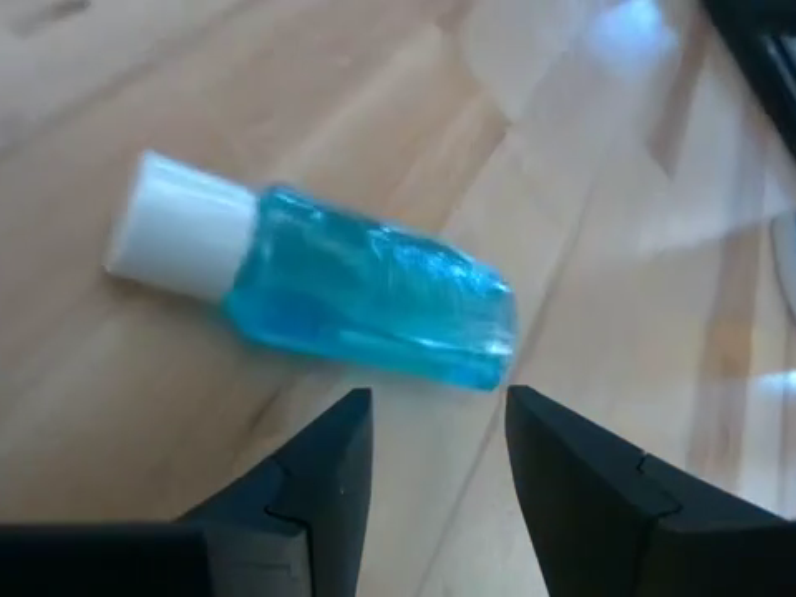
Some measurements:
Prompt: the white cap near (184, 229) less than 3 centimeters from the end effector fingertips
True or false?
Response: false

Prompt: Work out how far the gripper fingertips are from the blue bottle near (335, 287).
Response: approximately 3.2 centimeters

